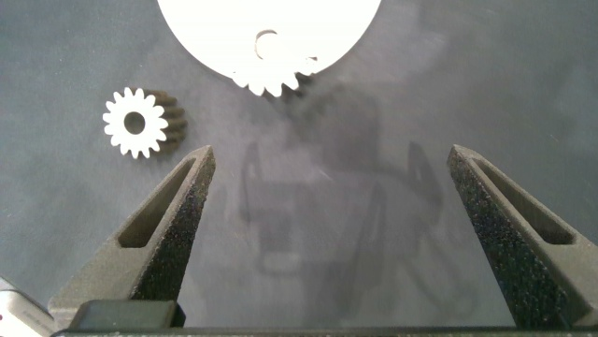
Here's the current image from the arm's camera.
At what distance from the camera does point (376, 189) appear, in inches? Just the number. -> 7.8
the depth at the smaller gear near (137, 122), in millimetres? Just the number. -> 190
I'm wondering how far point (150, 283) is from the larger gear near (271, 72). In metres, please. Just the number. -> 0.139
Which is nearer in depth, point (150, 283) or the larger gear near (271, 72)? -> point (150, 283)
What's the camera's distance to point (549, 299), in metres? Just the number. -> 0.070
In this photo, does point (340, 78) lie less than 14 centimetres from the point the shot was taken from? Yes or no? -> No
